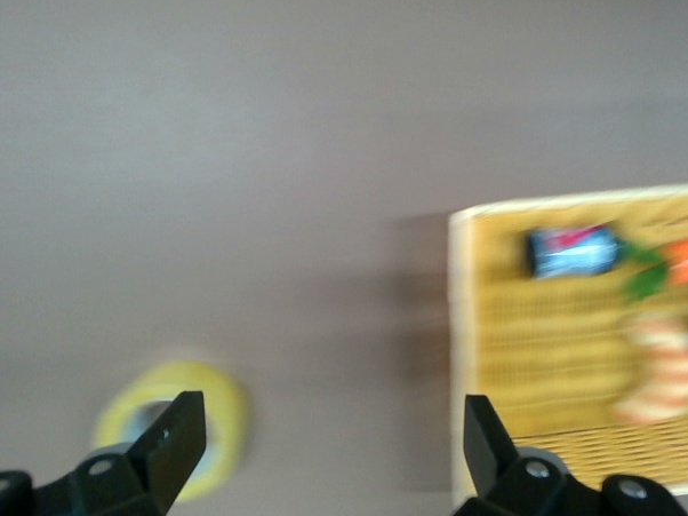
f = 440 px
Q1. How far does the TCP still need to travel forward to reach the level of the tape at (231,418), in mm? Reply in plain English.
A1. Counting only the direction the gripper points, the tape at (231,418) is ahead of the jaw tips by 242 mm.

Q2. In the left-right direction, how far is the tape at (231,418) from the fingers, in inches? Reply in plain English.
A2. The left/right displacement of the tape at (231,418) relative to the tool tip is 4.6 in left.

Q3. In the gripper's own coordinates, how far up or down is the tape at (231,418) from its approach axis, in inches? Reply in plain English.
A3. In the tool frame, the vertical correction needed to align with the tape at (231,418) is 5.3 in down.

